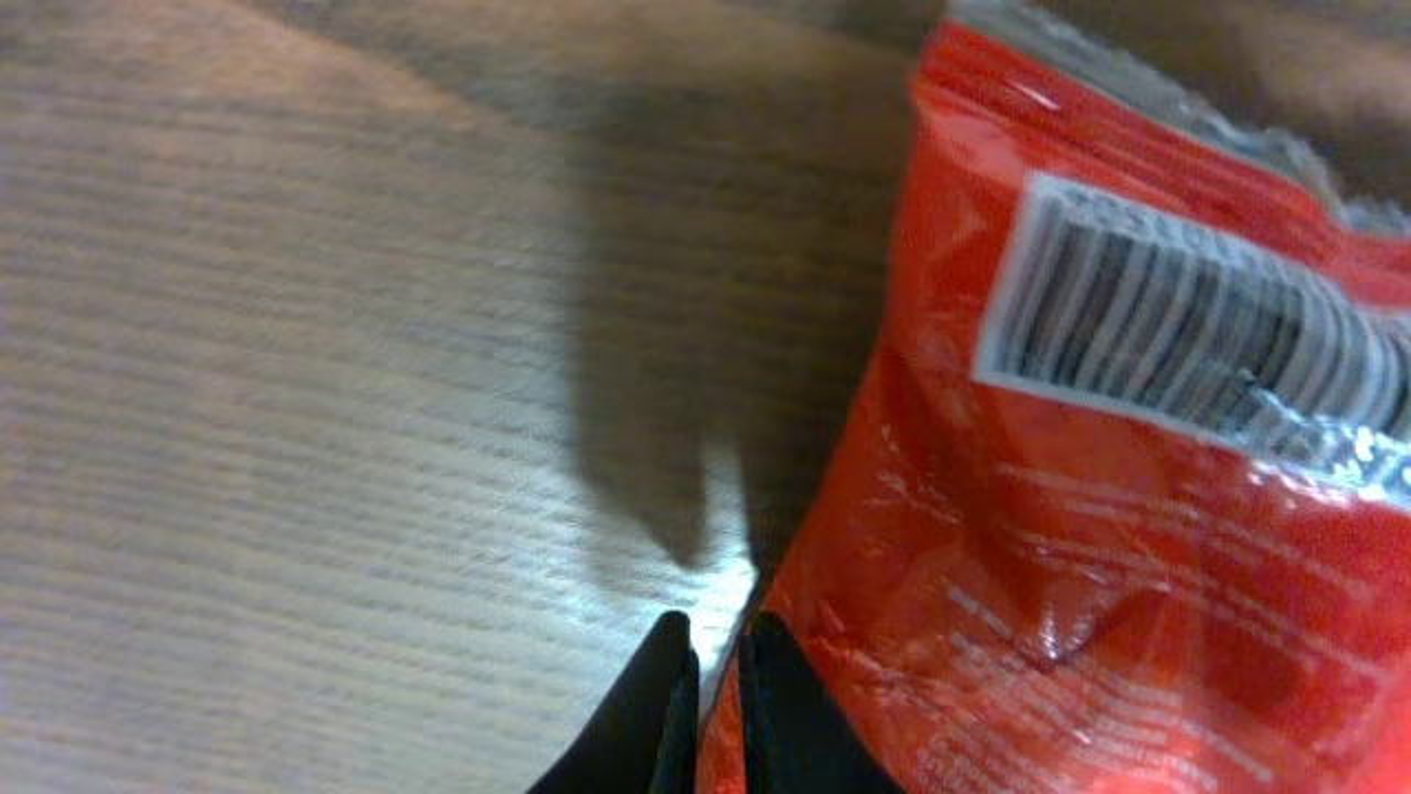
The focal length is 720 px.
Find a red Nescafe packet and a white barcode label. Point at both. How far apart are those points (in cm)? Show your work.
Red Nescafe packet: pixel (1090, 598), depth ≈ 9.2 cm
White barcode label: pixel (1158, 323), depth ≈ 8.3 cm
Gap in the image plane ≈ 3.5 cm
Depth gap = 9.2 - 8.3 = 0.9 cm
Total distance = sqrt(gap in the image plane^2 + depth gap^2) = sqrt(3.5^2 + 0.9^2) = 3.6 cm
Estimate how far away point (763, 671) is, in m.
0.074
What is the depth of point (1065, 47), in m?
0.083
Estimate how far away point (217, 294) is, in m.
0.104
